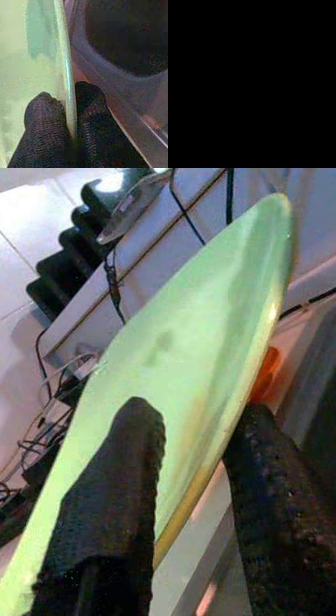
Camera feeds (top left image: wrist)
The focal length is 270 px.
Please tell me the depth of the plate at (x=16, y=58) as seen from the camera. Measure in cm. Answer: About 17.6 cm.
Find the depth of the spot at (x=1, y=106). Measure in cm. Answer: About 20.3 cm.
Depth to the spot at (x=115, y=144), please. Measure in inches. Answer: About 2.7 in.
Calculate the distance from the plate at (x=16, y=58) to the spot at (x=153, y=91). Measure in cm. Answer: About 9.6 cm.
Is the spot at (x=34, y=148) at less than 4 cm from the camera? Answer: No.
